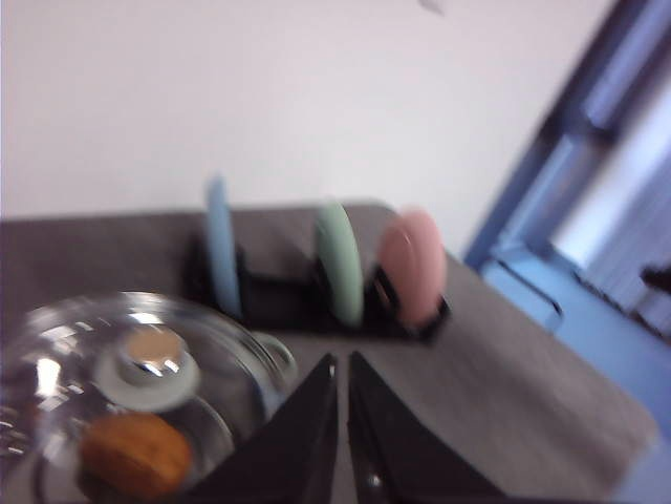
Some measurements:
distance between pixel <222, 222> and pixel <135, 256> (cm) = 23.2
pixel <457, 85> camera range (cm) = 116.2
closest between pixel <137, 324> and pixel <222, 222> = pixel <137, 324>
estimated depth of pixel <213, 69> (cm) = 75.4
pixel <135, 256> depth (from camera) (cm) = 73.2
true distance pixel <450, 74> to pixel <137, 324> (cm) = 92.9
